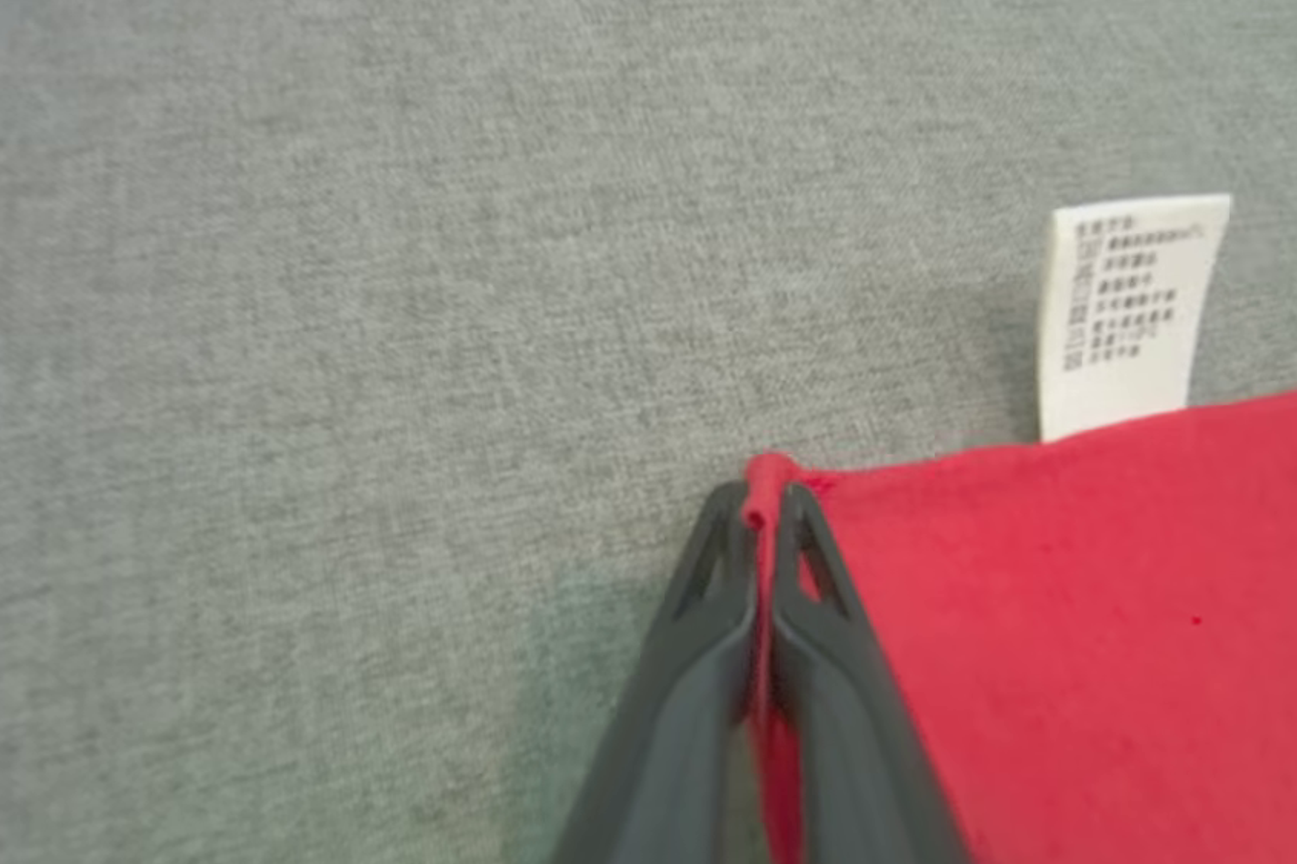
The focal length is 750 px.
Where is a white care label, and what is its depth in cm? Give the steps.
Position in the image: (1130, 250)
Edges: (1115, 423), (1141, 200)
Apparent size = sqrt((1141 - 1115)**2 + (423 - 200)**2) = 225 px
Real size ~ 3.3 cm
Depth = focal length * real size / apparent size = 750 * 3.3 / 225 = 11.0 cm
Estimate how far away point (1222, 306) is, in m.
0.129
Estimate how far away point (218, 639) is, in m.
0.087
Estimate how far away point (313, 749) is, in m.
0.086
